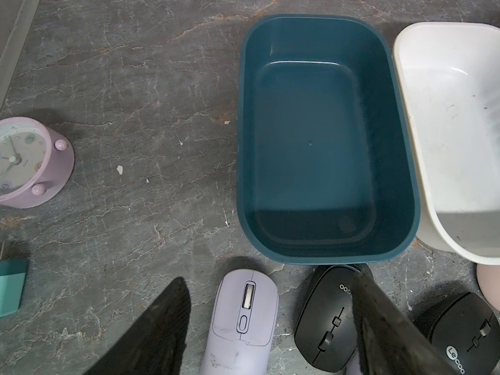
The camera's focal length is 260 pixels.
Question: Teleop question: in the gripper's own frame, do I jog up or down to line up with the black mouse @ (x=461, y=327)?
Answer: You'd move down.

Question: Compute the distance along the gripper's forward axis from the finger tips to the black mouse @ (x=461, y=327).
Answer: Roughly 7.8 cm.

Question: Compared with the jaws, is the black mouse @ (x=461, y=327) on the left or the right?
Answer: Right, I think.

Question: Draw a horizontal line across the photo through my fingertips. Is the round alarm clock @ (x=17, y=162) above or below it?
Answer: The round alarm clock @ (x=17, y=162) appears above the fingertips in the photo.

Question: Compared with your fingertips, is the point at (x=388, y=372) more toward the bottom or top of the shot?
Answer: The point at (x=388, y=372) is nearer the bottom of the shot than the fingertips.

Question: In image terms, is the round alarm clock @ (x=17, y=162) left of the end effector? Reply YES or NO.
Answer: YES

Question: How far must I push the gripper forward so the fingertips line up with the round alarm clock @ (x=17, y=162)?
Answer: 16.5 cm more.

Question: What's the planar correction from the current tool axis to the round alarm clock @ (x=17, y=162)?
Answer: Go 25.9 cm left and 4.0 cm down.

